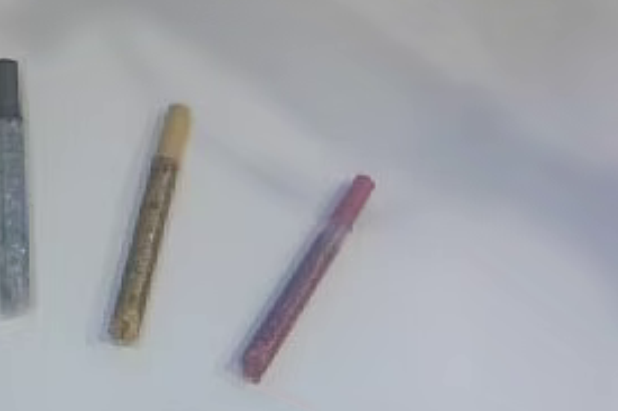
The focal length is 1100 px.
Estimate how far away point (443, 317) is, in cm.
57.6
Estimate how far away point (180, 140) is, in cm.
55.3
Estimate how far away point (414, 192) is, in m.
0.597
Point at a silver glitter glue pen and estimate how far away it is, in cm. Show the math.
Pixel: (10, 131)
Endpoints: (5, 59), (16, 315)
Size in the image = sqrt((16 - 5)**2 + (315 - 59)**2) = 256 px
Real size ~ 12.8 cm
Distance from the camera = focal length * real size / size in the image = 1100 * 12.8 / 256 = 55.0 cm
